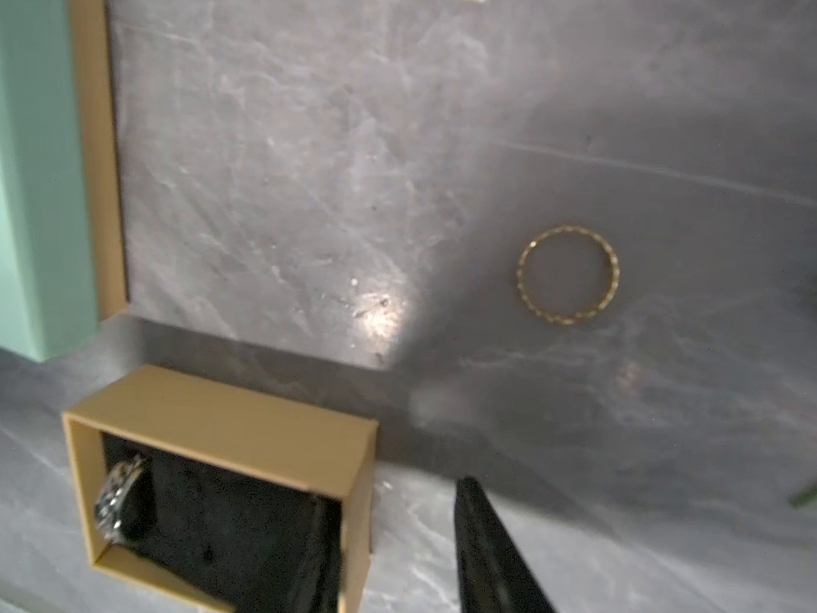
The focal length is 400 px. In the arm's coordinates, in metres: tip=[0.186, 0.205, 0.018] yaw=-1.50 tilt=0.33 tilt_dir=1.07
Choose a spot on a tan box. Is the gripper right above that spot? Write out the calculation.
Tan box: pixel (303, 447)
Where the gripper would land: (398, 459)
Error right in the image ≈ -0.020 m
Error up in the image ≈ 0.011 m
Image right, in the arm's axes = (cos(yaw), sin(yaw)) = (cos(-1.50), sin(-1.50)) = (0.071, -0.997)
Image up, in the arm's axes = (-sin(yaw), cos(yaw)) = (0.997, 0.071)
Move = error right × image right + error up × image up = -0.020 × (0.071, -0.997) + 0.011 × (0.997, 0.071) = (0.010, 0.021) m
New position = tip + move = (0.186, 0.205) + (0.010, 0.021) = (0.196, 0.226) m
Distance to move = √(0.010² + 0.021²) = 0.023 m
Lined up (within 0.02 m)? 0.023 ≥ 0.02, so no
